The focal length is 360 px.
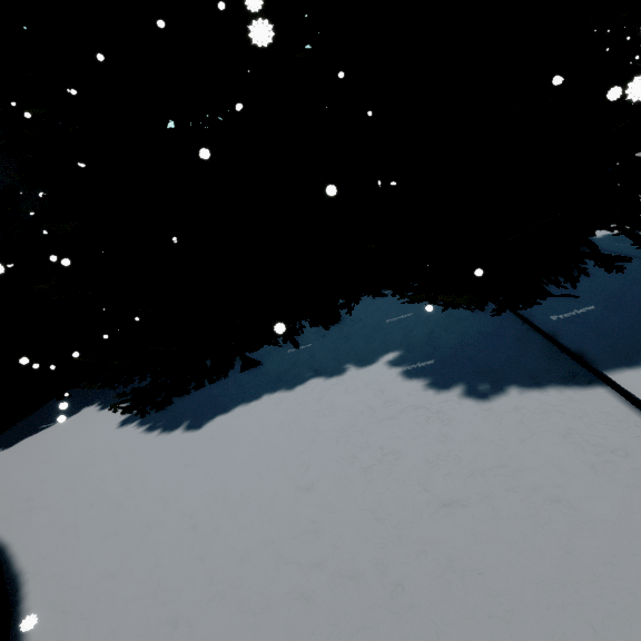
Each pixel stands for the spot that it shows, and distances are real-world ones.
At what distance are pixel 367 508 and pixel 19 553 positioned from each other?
16.7 feet

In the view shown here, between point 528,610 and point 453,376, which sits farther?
point 453,376

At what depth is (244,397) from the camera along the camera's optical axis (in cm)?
734

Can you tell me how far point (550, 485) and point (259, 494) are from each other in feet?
10.4

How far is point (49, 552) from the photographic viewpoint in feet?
16.3

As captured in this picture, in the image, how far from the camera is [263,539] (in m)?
3.82

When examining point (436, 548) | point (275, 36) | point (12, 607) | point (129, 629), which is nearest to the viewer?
point (436, 548)

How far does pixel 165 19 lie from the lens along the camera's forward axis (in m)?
6.70

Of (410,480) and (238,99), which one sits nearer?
(410,480)

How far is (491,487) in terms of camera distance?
334cm

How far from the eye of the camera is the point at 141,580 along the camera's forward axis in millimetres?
3904

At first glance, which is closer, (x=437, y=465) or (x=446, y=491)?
(x=446, y=491)

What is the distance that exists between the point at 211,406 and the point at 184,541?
3.46 meters

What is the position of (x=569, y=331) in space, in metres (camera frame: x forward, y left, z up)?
(4.99, -3.60, -0.16)

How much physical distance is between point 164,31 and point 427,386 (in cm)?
840

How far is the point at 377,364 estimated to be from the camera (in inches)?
257

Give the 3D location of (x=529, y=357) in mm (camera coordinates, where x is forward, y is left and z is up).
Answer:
(5008, -3011, -543)

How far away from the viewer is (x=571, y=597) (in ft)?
7.76

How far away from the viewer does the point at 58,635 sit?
3680mm

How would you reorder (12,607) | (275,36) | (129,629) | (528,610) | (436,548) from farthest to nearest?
(275,36) > (12,607) > (129,629) > (436,548) > (528,610)

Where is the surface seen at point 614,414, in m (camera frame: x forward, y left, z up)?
(3.55, -3.03, -0.97)

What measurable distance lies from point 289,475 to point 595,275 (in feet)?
20.9

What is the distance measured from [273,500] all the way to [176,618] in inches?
52.3
